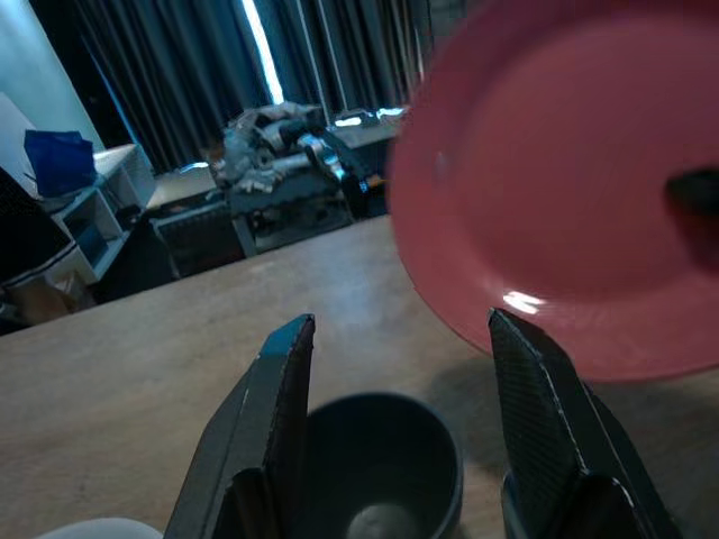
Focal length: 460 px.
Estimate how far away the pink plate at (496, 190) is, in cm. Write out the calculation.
True size ≈ 13.3 cm
Edges: (391, 190), (663, 190)
Apparent size = 663 - 391 = 272 px
Depth = focal length × true size / apparent size = 460 × 13.3 / 272 = 22.5 cm
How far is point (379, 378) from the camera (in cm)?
33.0
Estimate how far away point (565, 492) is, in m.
0.07
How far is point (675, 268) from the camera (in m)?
0.21
